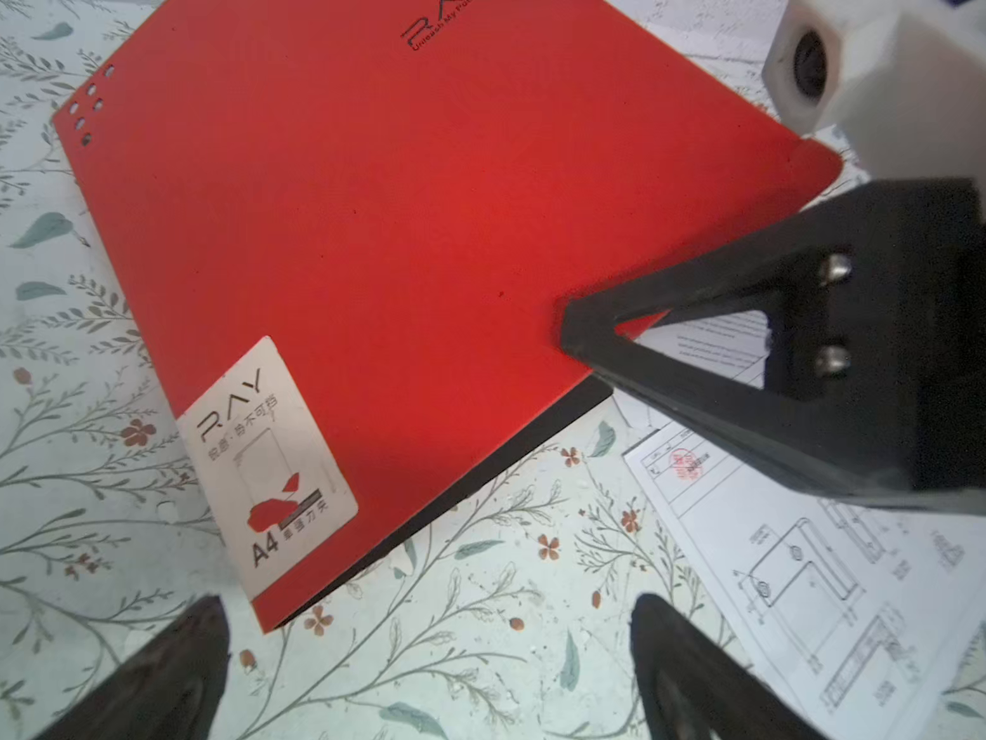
Is the white label located right or left of the gripper in the camera view?
left

Judging by the photo, is the red rectangular folder left of the gripper fingertips or right of them?
left

Up or down: where is the red rectangular folder in the image relative to the white label?
up

